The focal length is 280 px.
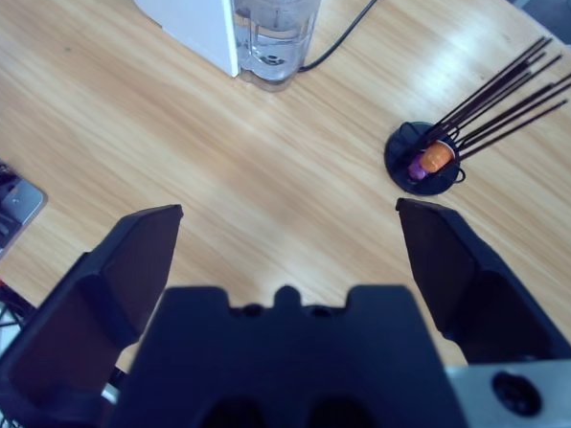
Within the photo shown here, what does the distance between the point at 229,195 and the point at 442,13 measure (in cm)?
45.4

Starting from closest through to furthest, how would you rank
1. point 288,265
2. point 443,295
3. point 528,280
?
point 443,295
point 288,265
point 528,280

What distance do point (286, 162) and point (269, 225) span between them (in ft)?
0.298

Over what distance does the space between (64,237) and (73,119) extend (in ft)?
0.508

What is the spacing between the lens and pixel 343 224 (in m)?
0.384

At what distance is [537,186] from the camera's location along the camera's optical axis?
0.421 metres

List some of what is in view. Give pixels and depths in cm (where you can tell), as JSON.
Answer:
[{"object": "water tank", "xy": [275, 24]}, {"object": "black capsule stand", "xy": [399, 160], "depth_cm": 39.9}]

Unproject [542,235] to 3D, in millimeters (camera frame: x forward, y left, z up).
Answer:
(408, -382, -31)

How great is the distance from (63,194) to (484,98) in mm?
487

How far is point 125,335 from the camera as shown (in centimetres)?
8.7

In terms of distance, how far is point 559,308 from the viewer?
1.282ft

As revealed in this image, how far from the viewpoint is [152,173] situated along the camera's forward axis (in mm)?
372

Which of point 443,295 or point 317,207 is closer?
point 443,295

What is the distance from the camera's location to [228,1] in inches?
11.38

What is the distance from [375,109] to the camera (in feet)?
1.376

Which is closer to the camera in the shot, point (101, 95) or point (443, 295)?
point (443, 295)

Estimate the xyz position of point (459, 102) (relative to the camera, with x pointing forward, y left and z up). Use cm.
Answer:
(43.4, -26.7, 17.1)

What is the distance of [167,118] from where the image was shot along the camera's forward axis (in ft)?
1.272
